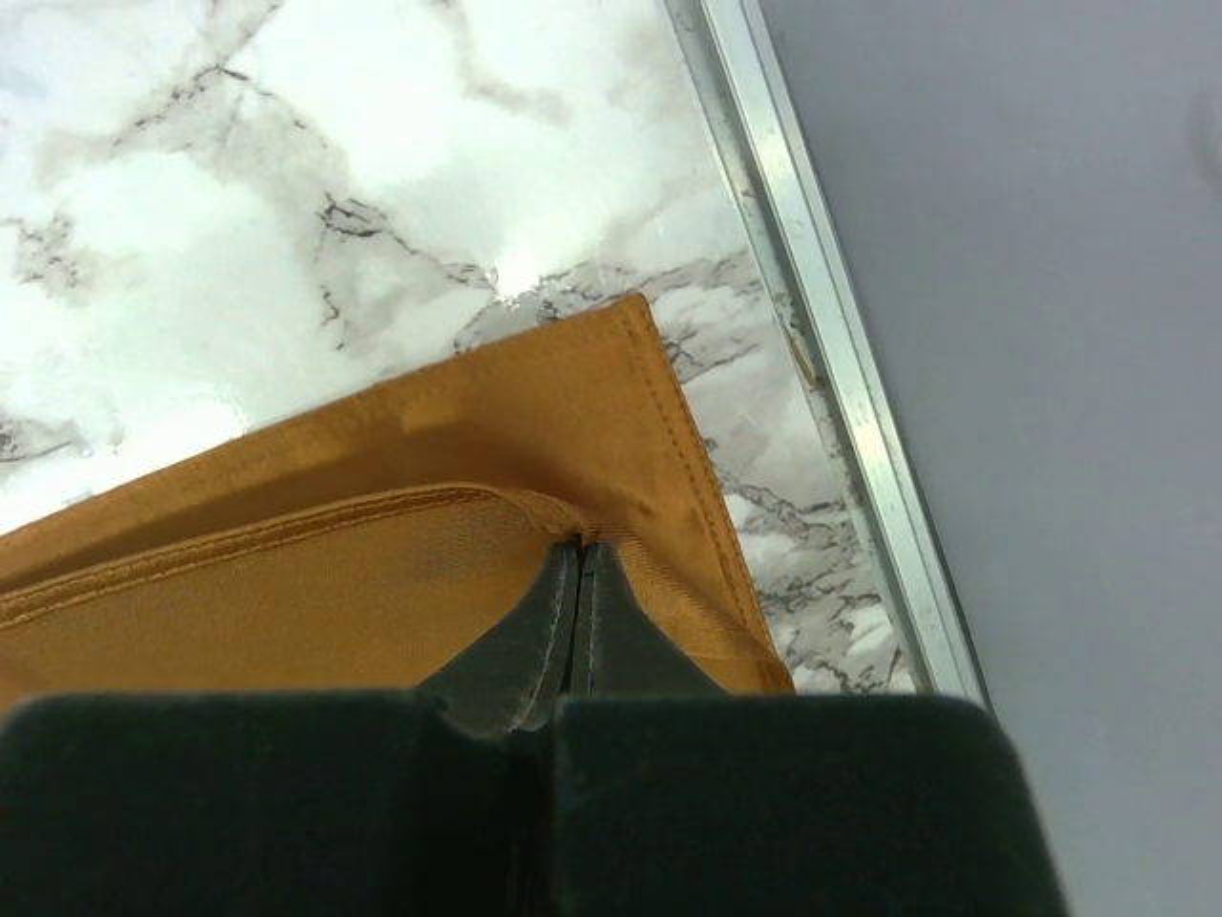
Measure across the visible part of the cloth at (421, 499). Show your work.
True span ≈ 15.1 cm
Opposite edges: (77, 505), (719, 494)
Span in the image = √((719 − 77)² + (505 − 494)²) = 642 px
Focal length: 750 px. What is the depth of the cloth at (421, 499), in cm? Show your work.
Depth = focal length × true span ÷ span in the image = 750 × 15.1 ÷ 642 = 17.6 cm
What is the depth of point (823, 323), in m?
0.203
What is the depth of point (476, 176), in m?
0.170
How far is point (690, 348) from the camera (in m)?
0.191
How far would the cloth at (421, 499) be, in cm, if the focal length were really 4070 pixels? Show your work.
Depth = focal length × true span ÷ span in the image = 4070 × 15.1 ÷ 642 = 95.7 cm
